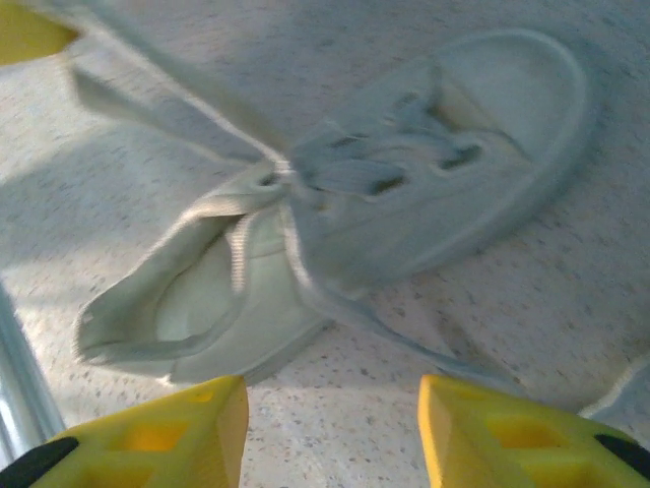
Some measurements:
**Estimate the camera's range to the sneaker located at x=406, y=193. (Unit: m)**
Looks like 0.155m.

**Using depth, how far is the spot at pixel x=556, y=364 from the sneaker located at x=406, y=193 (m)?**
About 0.109m.

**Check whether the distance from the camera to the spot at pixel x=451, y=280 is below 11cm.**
No

